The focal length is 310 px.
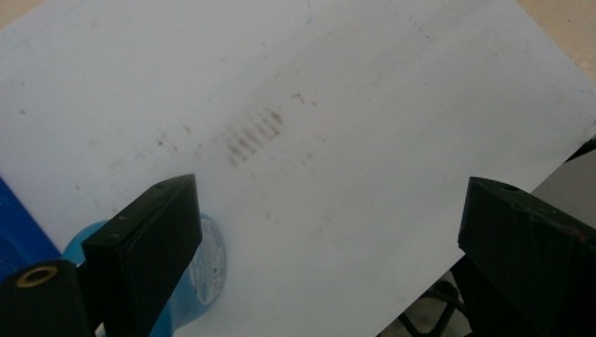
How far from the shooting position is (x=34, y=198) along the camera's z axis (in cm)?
30.9

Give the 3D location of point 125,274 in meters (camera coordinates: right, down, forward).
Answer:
(-0.035, 0.021, 0.061)

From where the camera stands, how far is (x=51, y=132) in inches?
12.57

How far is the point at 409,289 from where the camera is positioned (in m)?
0.31

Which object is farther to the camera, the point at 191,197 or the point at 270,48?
the point at 270,48

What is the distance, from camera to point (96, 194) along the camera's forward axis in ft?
1.03

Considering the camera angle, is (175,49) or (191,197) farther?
(175,49)

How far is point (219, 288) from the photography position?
30.3cm

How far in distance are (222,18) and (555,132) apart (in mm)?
396

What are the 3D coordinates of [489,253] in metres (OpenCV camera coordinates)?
(0.051, 0.023, 0.081)

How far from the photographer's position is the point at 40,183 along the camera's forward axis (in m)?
0.31

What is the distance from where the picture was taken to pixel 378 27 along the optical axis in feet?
1.14

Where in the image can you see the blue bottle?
(200, 270)

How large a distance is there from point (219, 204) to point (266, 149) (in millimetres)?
75

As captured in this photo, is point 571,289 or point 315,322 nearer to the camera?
point 571,289

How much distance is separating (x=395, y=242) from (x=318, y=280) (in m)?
0.09

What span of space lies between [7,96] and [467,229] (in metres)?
0.44

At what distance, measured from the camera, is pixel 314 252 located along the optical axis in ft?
1.03
